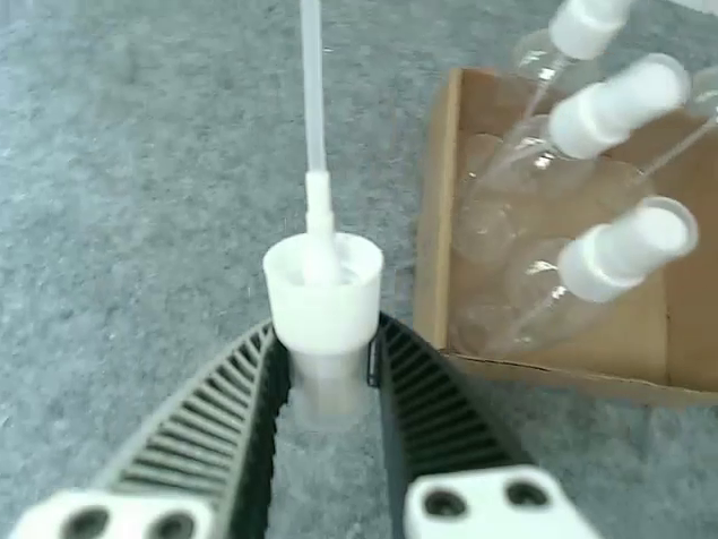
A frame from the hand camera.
The surface at [106, 382] lies at roughly 248 millimeters from the camera.
The surface at [377, 519] lies at roughly 241 millimeters from the camera.
The surface at [169, 412] lies at roughly 96 millimeters from the camera.
The surface at [178, 419] lies at roughly 95 millimeters from the camera.
The surface at [182, 101] lies at roughly 278 millimeters from the camera.
The surface at [593, 429] lies at roughly 254 millimeters from the camera.
